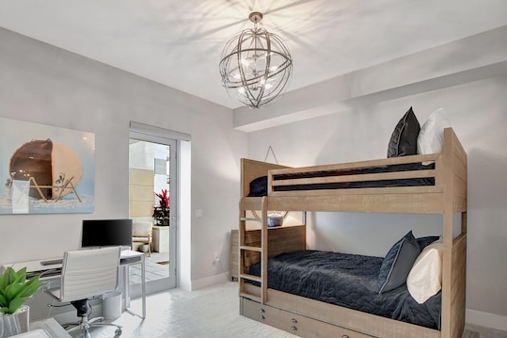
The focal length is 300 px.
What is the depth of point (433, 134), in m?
2.178
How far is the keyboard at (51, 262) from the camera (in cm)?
276.2
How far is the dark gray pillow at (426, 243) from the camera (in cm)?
266.3
